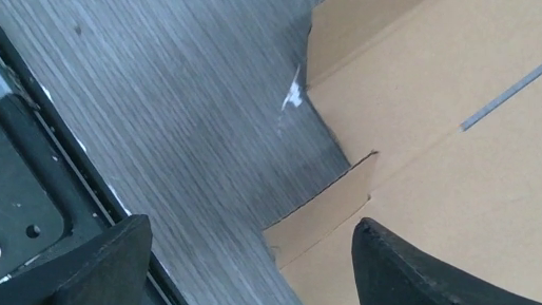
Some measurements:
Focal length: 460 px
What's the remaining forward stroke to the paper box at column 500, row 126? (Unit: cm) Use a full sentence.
The approach-axis offset between the TCP and the paper box at column 500, row 126 is 8.8 cm.
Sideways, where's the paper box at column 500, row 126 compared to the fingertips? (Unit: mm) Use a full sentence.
The lateral move that lines the hand up with the paper box at column 500, row 126 is 130 mm to the right.
